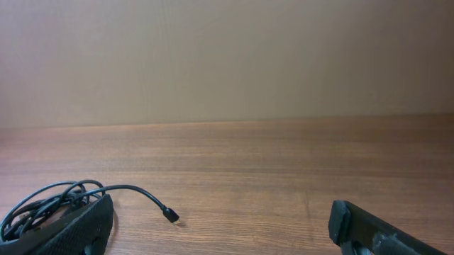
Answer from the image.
The small dark connector is positioned to the gripper's left.
On the wrist cam picture, the small dark connector is away from where the fingers aim, vertically, by seventeen centimetres down.
Along where the gripper points, the separation between its tips and the small dark connector is seventeen centimetres.
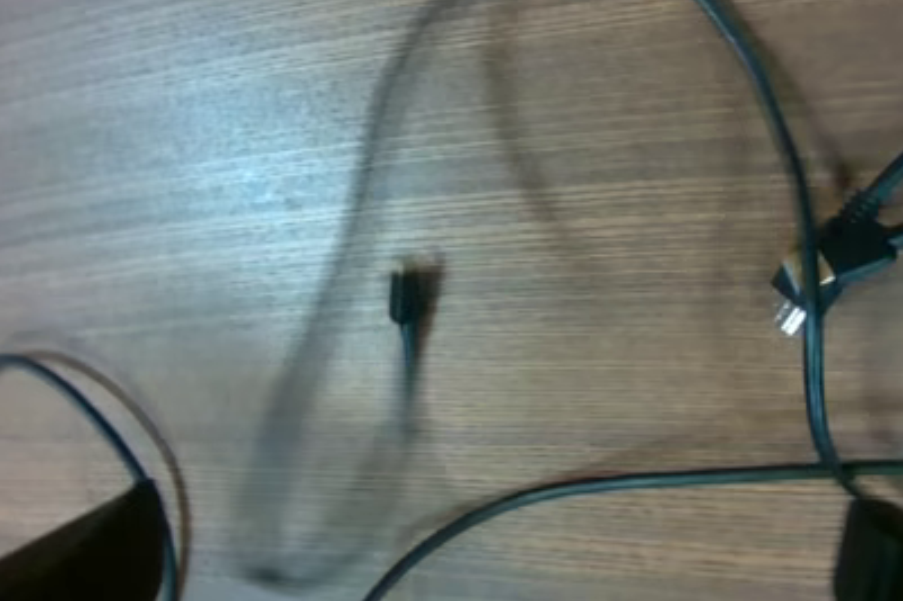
The small dark connector at column 856, row 246 is positioned to the gripper's right.
Along where the gripper points, the separation between its tips and the small dark connector at column 856, row 246 is fifteen centimetres.
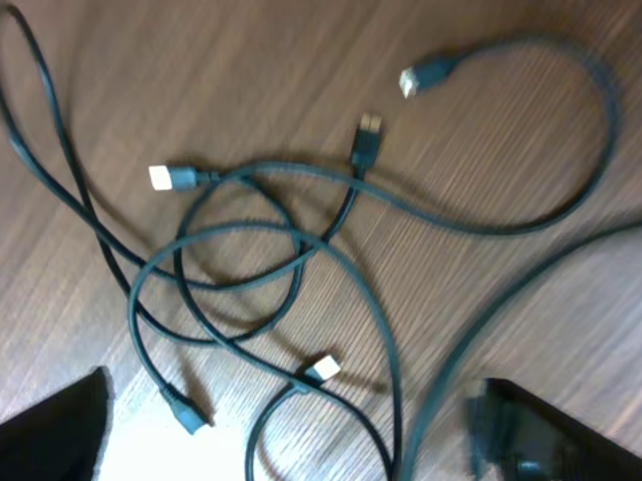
The small plug at column 368, row 134 is positioned to the gripper's right.
Along where the gripper points, the separation between its tips and the small plug at column 368, row 134 is nineteen centimetres.
